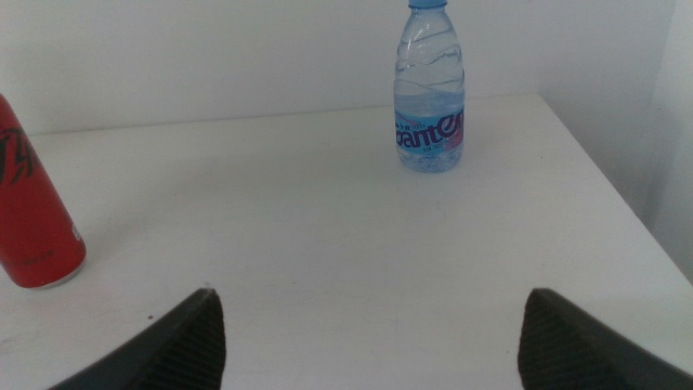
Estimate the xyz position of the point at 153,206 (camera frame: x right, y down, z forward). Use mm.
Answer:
(-177, 8, 466)

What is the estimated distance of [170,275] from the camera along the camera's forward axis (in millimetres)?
378

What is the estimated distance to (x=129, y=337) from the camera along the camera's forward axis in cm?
32.7

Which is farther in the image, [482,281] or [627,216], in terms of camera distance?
[627,216]

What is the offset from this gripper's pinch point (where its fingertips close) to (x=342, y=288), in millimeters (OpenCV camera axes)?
(-5, 33, 228)

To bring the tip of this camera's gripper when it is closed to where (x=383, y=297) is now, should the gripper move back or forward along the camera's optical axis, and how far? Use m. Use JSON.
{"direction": "forward", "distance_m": 0.217}

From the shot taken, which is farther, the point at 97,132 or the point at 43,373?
the point at 97,132

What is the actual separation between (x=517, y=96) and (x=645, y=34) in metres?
0.156

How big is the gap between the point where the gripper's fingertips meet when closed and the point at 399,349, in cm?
19.0

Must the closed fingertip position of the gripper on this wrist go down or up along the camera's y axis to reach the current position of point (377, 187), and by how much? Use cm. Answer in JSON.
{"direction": "up", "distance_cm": 4.1}

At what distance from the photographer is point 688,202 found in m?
0.560

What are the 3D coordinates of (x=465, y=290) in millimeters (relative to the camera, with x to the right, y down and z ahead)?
(85, 63, 333)

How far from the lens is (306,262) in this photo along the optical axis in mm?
375

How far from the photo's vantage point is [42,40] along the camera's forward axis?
22.94 inches

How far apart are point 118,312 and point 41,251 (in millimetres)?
78

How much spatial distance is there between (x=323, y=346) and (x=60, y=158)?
1.442 ft

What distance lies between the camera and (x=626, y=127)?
0.633m

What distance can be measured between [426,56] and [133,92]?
1.273 feet

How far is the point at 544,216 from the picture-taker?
0.398m

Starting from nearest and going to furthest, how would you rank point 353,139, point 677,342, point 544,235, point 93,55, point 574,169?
point 677,342, point 544,235, point 574,169, point 353,139, point 93,55

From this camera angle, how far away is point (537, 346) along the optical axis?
0.355 ft

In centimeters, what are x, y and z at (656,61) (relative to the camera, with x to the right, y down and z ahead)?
(38.0, -16.3, 58.7)

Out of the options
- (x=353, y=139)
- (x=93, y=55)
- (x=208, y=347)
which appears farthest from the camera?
(x=93, y=55)

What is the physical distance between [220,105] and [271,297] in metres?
0.352

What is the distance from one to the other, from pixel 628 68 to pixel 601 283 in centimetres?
38.1

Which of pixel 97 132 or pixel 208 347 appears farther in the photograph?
pixel 97 132

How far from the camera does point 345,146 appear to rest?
0.537m
